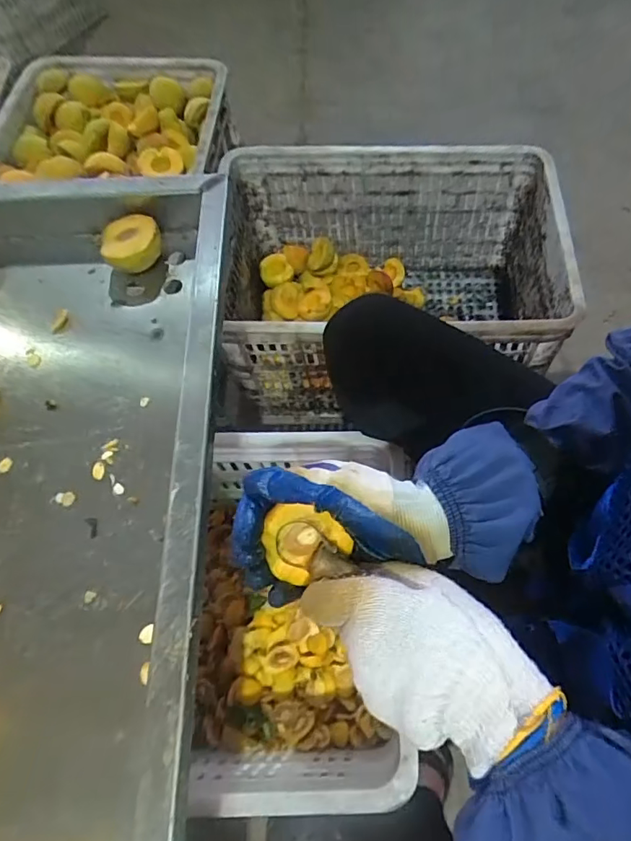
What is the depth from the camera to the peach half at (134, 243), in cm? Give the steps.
Edge pixels: (99, 243), (162, 243)
Real size parallel to the image plane: about 6.5 cm
Size in pixels = 162 - 99 = 63 px
Focal length: about 500 px
Distance = focal length * real size / size in pixels = 500 * 6.5 / 63 = 51.6 cm
